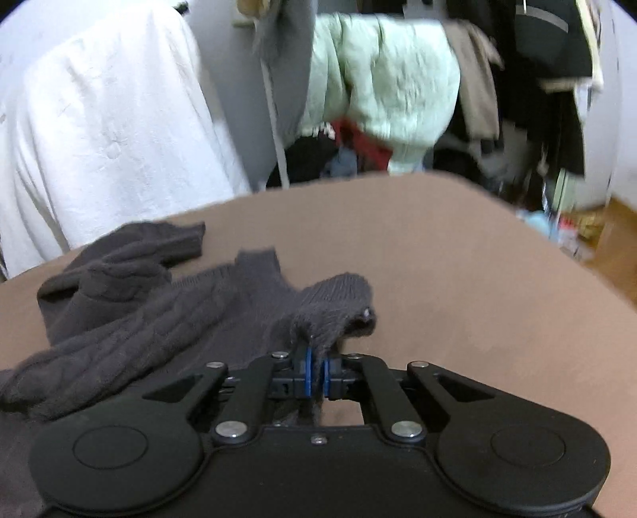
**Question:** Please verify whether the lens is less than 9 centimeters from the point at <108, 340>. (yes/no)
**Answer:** No.

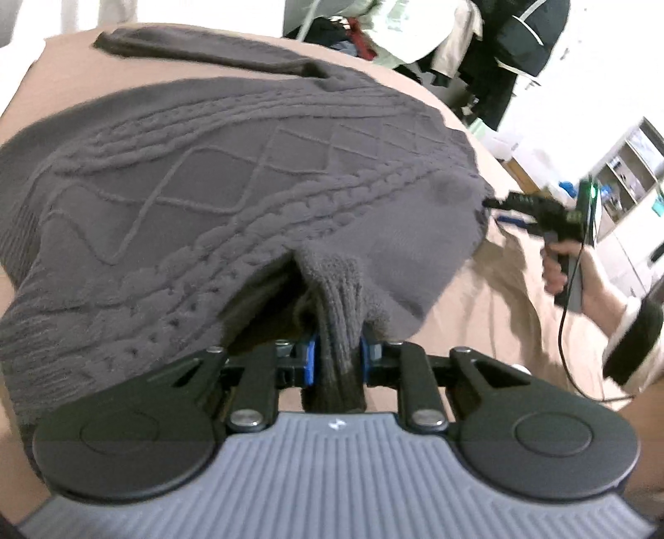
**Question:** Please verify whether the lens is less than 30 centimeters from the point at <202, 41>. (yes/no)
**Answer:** No.

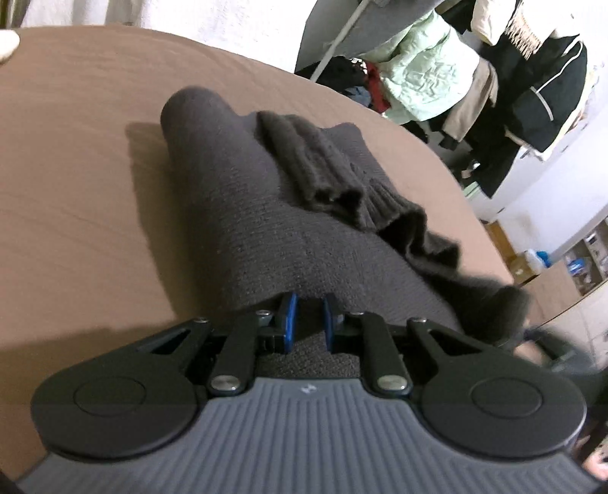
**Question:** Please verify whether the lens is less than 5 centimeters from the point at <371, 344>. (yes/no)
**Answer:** No.

